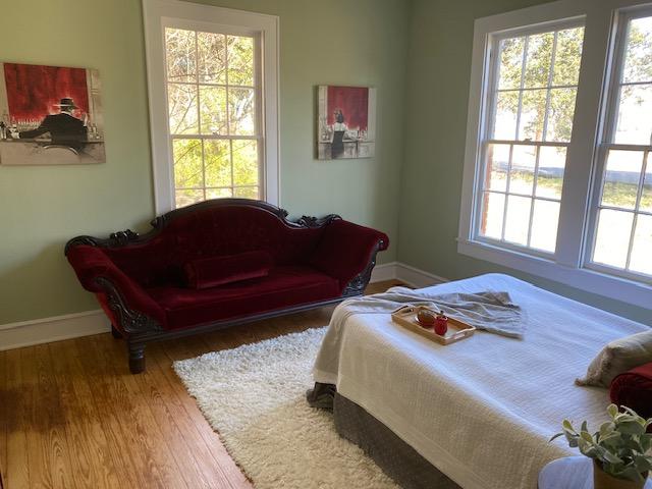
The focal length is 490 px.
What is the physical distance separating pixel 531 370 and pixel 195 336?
2455 millimetres

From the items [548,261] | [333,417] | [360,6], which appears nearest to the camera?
[333,417]

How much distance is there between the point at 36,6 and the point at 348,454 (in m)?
3.24

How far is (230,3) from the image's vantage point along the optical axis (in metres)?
3.67

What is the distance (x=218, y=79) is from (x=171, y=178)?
2.80 feet

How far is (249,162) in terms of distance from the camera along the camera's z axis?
405 centimetres

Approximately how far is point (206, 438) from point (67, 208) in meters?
1.94

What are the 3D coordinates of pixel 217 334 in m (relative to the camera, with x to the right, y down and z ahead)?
(-0.81, 0.67, 3.66)

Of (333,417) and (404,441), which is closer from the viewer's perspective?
(404,441)

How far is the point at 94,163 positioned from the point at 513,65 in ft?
10.5

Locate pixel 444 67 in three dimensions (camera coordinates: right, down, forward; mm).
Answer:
(1039, -1548, 4277)

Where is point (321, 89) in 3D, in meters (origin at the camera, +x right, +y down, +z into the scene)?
(-0.04, -1.34, 4.20)

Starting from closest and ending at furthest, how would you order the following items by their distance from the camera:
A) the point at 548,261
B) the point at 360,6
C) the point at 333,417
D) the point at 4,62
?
1. the point at 333,417
2. the point at 4,62
3. the point at 548,261
4. the point at 360,6

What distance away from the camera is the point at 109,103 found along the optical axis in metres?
3.39

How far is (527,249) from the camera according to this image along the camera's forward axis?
3809 millimetres

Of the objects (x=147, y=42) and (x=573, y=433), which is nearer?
(x=573, y=433)

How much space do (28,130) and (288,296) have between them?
204 cm

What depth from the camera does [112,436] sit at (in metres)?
2.45

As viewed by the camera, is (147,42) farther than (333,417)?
Yes

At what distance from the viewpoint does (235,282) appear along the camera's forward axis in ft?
11.7

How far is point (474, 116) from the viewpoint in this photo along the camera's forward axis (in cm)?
405

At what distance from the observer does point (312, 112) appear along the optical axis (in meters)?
4.23

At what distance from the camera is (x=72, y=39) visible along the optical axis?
10.5 feet
